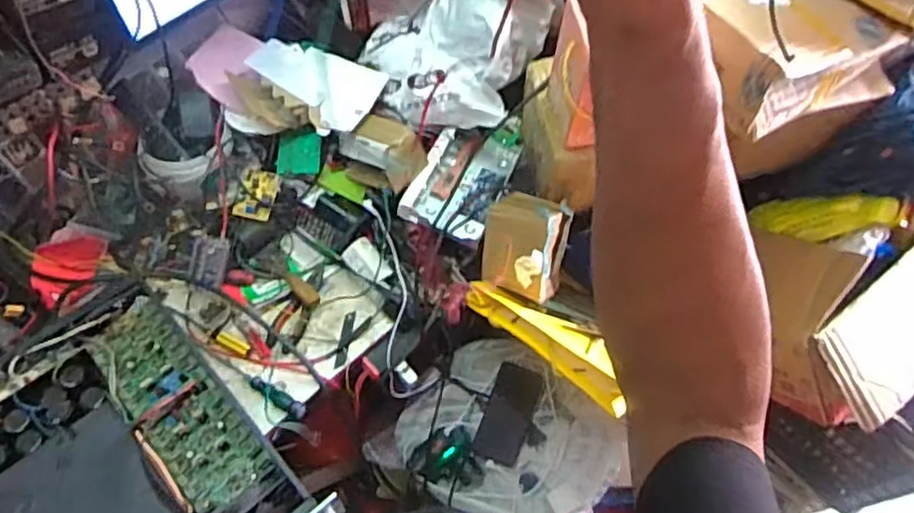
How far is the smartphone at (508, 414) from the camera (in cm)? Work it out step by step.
Edges: (528, 368), (494, 462)
True size across the line of sight ≈ 16.7 cm
Size in pixels = √((528 − 494)² + (462 − 368)²) = 100 px
Focal length ≈ 660 px
Depth = focal length × true size ÷ size in pixels = 660 × 16.7 ÷ 100 = 110.2 cm
